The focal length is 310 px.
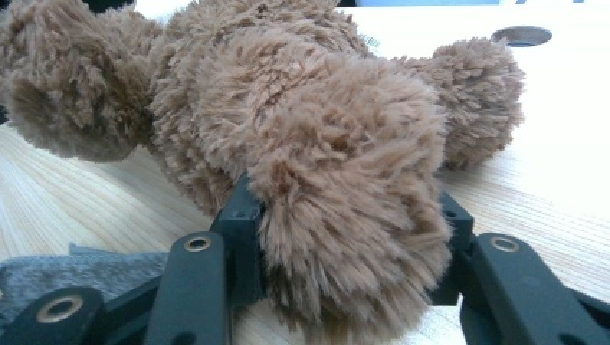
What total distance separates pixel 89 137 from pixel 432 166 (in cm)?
17.9

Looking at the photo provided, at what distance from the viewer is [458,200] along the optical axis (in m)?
0.18

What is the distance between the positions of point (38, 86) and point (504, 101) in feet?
0.78

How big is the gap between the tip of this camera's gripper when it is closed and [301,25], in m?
0.07

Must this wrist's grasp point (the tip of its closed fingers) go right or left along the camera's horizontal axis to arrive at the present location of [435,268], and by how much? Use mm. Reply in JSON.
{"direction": "right", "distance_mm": 21}

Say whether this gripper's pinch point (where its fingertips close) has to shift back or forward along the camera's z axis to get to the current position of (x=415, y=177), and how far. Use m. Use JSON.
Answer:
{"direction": "back", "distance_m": 0.039}

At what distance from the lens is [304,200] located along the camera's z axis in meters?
0.07

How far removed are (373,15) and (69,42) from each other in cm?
38.2

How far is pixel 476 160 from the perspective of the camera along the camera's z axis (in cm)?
18.8

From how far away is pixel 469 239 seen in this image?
0.246 ft

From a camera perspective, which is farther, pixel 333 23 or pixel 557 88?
pixel 557 88

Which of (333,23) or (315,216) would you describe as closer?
(315,216)

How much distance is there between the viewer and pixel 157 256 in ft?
0.59

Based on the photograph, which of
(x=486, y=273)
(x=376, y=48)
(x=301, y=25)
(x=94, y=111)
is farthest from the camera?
(x=376, y=48)

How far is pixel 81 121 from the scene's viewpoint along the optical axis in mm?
164

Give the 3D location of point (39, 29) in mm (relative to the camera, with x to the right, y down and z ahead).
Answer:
(-125, -68, 147)

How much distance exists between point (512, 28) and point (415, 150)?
34.4cm

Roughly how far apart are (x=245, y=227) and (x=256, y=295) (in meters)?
0.02

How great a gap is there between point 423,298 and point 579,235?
0.13m

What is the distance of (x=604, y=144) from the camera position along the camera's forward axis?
0.610 feet

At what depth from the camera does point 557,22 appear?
1.016ft

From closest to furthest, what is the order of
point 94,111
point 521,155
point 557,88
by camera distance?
point 94,111 < point 521,155 < point 557,88

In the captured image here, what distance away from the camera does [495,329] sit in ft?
0.21

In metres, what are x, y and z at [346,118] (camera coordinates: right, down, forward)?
(0.010, -0.013, 0.077)

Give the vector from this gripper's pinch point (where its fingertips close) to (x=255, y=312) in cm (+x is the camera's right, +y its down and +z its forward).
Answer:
(-3.3, 6.3, 4.3)

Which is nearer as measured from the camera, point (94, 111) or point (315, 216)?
point (315, 216)

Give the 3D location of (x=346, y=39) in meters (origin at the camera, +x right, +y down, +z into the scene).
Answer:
(0.019, -0.062, 0.144)
